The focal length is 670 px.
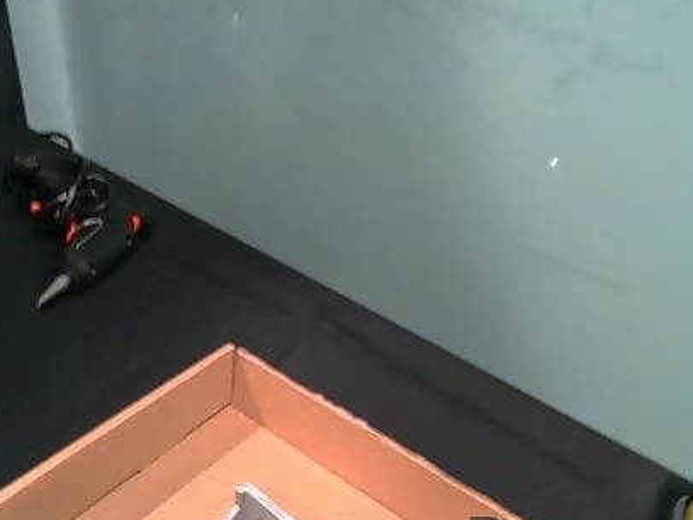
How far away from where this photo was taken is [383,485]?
0.314 meters

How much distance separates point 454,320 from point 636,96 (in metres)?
0.299

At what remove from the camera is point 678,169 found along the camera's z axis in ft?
1.894

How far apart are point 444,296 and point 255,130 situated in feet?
1.014

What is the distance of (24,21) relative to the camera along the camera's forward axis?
93.5cm

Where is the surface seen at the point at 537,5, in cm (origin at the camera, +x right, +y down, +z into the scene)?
(16.0, -21.4, 59.8)

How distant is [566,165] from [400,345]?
29.4 cm

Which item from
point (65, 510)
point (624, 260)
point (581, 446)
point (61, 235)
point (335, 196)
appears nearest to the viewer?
point (65, 510)

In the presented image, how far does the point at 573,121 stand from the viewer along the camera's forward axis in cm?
61.3

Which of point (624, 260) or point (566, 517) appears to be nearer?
point (566, 517)

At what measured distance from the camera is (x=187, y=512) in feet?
0.963

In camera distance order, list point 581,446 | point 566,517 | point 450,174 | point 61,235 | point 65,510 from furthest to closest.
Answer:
point 450,174, point 61,235, point 581,446, point 566,517, point 65,510

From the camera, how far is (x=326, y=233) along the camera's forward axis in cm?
83.0

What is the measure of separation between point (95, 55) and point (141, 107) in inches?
4.25

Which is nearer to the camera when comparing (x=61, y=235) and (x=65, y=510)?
(x=65, y=510)

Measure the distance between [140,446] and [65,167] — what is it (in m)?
0.251

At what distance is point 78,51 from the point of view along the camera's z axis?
0.987 meters

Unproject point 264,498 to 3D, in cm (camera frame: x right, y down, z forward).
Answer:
(-3.3, 9.5, 25.7)

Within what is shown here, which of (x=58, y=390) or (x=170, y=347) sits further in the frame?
(x=170, y=347)

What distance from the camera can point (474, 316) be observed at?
0.746 meters

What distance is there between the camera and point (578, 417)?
71.3 cm

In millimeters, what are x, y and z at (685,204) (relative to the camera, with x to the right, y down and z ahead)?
(282, -45, 583)

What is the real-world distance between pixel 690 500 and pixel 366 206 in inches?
19.83
